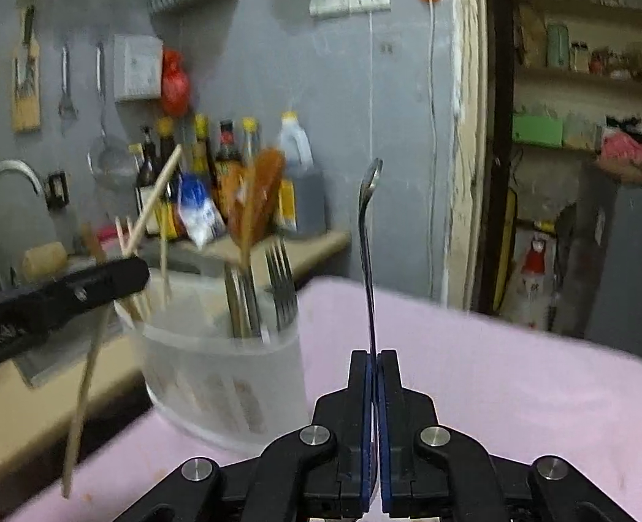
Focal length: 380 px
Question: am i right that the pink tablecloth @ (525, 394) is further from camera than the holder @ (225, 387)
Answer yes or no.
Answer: Yes.

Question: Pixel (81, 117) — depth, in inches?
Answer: 27.7 inches.

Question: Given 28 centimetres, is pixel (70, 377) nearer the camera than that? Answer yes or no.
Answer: No.

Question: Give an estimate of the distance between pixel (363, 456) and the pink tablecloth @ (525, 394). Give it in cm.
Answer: 31.3 centimetres.

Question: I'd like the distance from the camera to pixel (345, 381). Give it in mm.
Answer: 360 millimetres.

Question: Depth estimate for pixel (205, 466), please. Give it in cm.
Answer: 6.8 centimetres.

